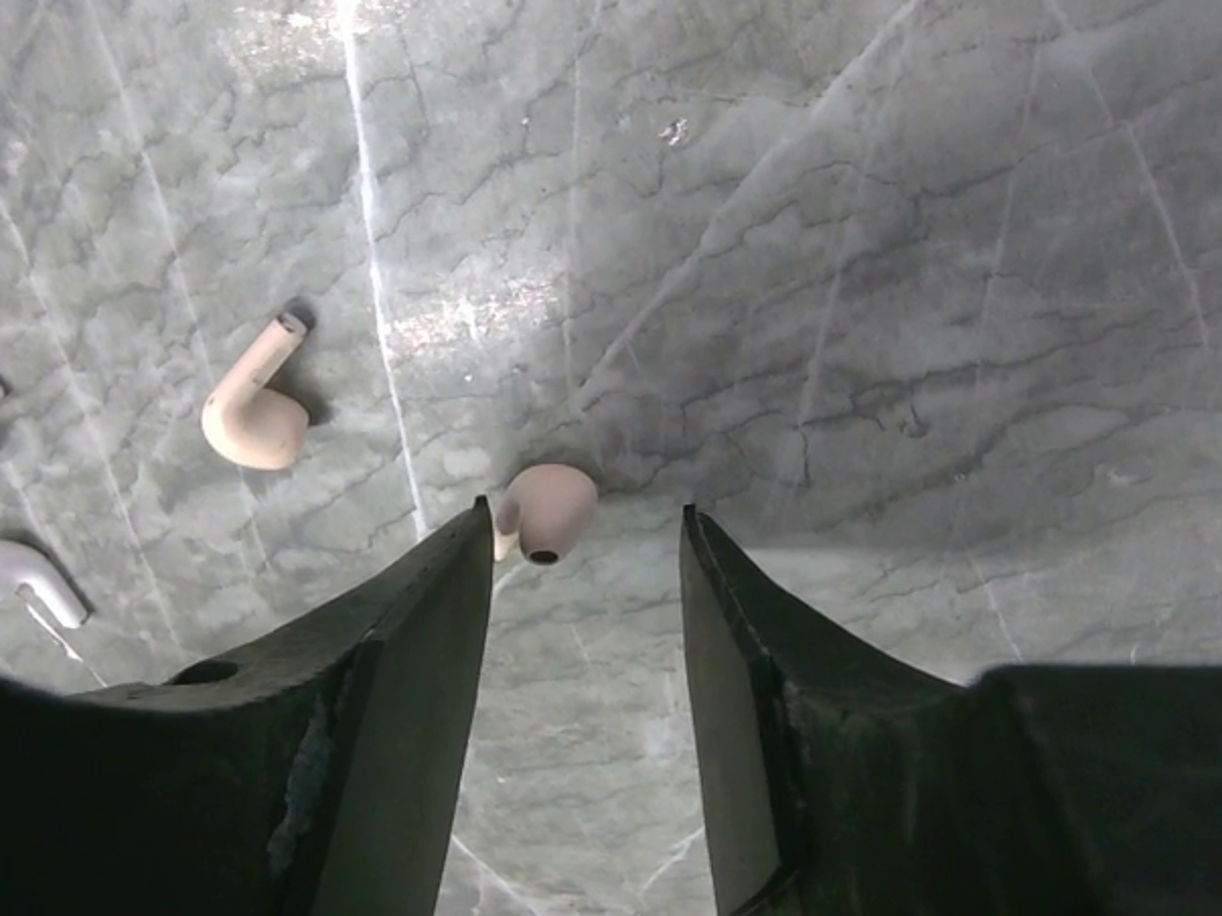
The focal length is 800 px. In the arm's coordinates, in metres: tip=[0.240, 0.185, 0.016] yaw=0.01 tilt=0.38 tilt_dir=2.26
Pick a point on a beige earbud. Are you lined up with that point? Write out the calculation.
Beige earbud: at (542, 511)
Where the gripper would land: (584, 526)
Offset right in the picture ≈ -0.005 m
Offset up in the picture ≈ 0.007 m
Picture right, in the arm's axes = (cos(yaw), sin(yaw)) = (cos(0.01), sin(0.01)) = (1.000, 0.010)
Picture up, in the arm's axes = (-sin(yaw), cos(yaw)) = (-0.010, 1.000)
Move = offset right · picture right + offset up · picture up = -0.005 · (1.000, 0.010) + 0.007 · (-0.010, 1.000) = (-0.005, 0.007) m
New position = tip + move = (0.240, 0.185) + (-0.005, 0.007) = (0.235, 0.192) m
Length of the move = √((-0.005)² + 0.007²) = 0.009 m
Lined up (within 0.02 m)? 0.009 < 0.02, so yes
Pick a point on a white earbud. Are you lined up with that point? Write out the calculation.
White earbud: at (21, 576)
Where the gripper would land: (584, 526)
Offset right in the picture ≈ -0.144 m
Offset up in the picture ≈ -0.042 m
Picture right, in the arm's axes = (cos(yaw), sin(yaw)) = (cos(0.01), sin(0.01)) = (1.000, 0.010)
Picture up, in the arm's axes = (-sin(yaw), cos(yaw)) = (-0.010, 1.000)
Move = offset right · picture right + offset up · picture up = -0.144 · (1.000, 0.010) + (-0.042) · (-0.010, 1.000) = (-0.144, -0.043) m
New position = tip + move = (0.240, 0.185) + (-0.144, -0.043) = (0.096, 0.142) m
Length of the move = √((-0.144)² + (-0.043)²) = 0.150 m
Lined up (within 0.02 m)? 0.150 ≥ 0.02, so no
